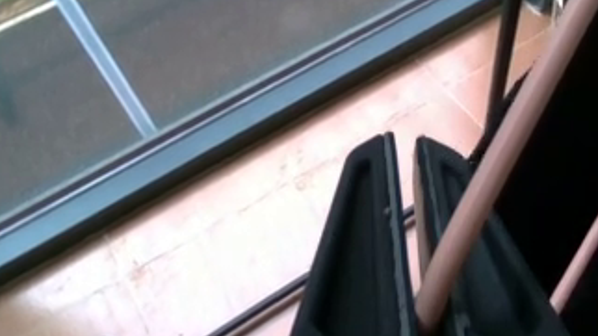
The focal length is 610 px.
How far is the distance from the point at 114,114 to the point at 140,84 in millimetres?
84

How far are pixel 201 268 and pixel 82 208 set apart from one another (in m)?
0.286

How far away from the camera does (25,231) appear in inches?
52.02

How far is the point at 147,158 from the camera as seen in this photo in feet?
4.511

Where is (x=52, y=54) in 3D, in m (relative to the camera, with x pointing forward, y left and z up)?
(1.106, 0.423, 0.196)

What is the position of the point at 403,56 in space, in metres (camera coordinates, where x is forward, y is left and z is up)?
(1.495, -0.262, 0.276)

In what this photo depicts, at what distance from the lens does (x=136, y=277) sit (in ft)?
4.218

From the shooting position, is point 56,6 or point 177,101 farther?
point 177,101

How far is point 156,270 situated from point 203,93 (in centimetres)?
39.2

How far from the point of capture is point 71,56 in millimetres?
1130

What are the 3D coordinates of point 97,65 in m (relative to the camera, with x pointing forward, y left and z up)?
(1.168, 0.368, 0.188)

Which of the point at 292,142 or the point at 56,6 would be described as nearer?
the point at 56,6

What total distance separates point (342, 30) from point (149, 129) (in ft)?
1.647

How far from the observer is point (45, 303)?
1.290 metres

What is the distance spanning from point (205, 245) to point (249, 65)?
41.0 cm

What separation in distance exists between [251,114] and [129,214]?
1.145 ft

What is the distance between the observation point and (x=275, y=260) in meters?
1.251

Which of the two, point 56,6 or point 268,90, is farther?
point 268,90

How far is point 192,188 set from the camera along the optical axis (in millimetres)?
1393

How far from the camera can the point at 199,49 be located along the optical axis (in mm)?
1276

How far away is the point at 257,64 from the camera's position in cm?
139.4
